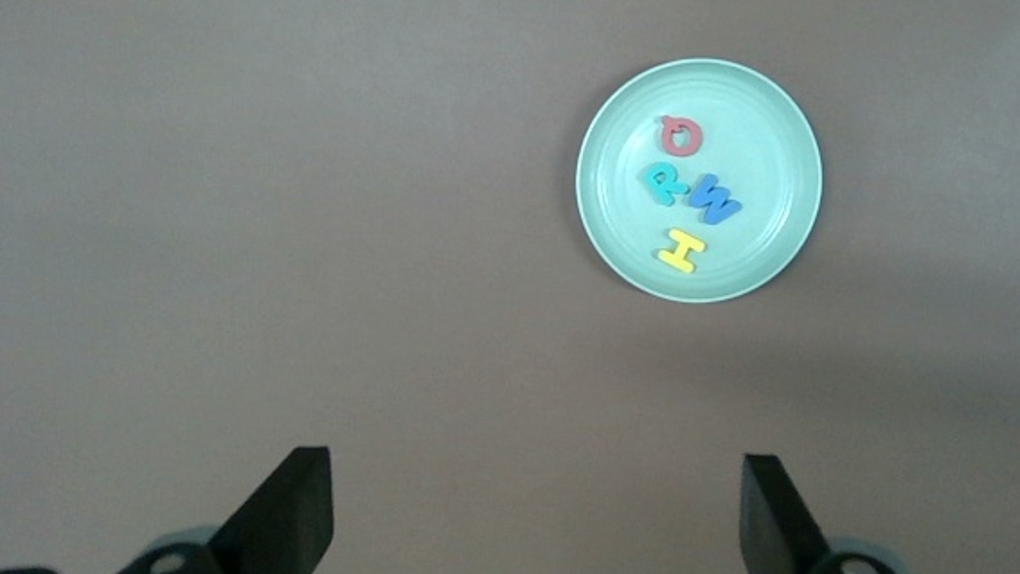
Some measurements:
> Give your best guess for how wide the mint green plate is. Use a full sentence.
The mint green plate measures 19.9cm across.
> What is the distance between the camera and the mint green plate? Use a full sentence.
The estimated depth of the mint green plate from the camera is 58.3cm.
